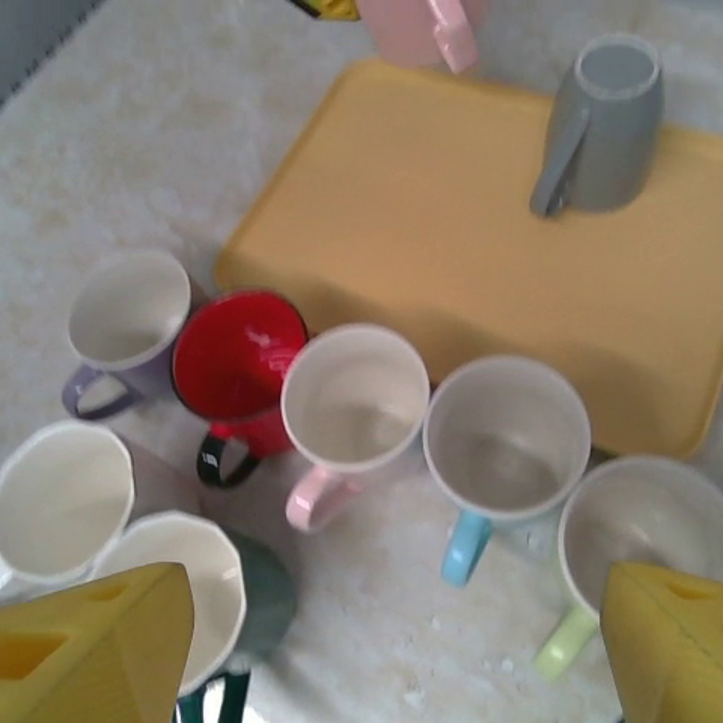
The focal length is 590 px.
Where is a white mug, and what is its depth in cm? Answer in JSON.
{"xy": [357, 383], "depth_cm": 37.0}
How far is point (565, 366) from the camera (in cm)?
40.8
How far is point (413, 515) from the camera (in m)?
0.388
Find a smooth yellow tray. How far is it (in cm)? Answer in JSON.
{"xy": [395, 222], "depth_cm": 47.7}
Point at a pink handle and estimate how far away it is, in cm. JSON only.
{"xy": [455, 38], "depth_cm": 33.0}
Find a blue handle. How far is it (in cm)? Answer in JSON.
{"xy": [472, 530], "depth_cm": 28.7}
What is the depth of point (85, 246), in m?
0.523
